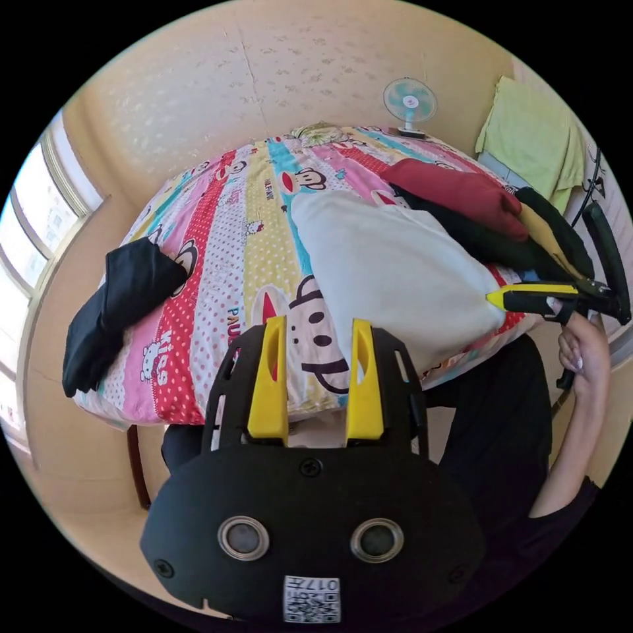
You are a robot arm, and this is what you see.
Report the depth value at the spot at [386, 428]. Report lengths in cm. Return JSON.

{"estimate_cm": 6.2}

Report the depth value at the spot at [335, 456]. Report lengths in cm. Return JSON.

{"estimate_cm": 4.9}

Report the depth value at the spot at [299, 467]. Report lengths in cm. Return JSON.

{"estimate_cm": 4.6}

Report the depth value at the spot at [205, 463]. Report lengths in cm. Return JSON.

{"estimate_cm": 4.4}

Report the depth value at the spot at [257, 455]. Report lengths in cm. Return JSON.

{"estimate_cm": 4.8}

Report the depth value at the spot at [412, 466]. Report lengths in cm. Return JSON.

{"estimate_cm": 4.5}

